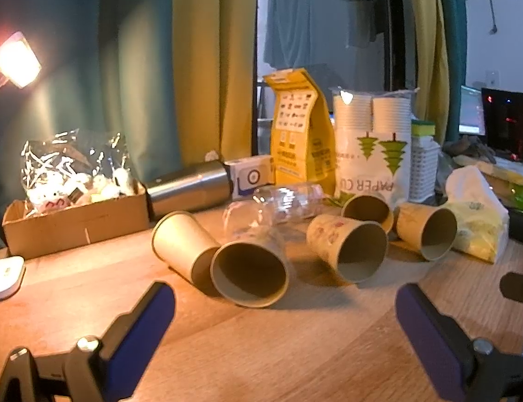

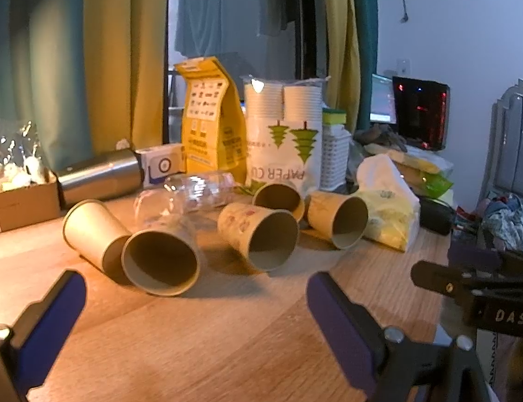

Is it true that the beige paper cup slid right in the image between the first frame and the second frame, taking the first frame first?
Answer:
no
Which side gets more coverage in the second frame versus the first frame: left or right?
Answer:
right
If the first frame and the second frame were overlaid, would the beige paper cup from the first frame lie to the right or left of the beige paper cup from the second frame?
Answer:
right
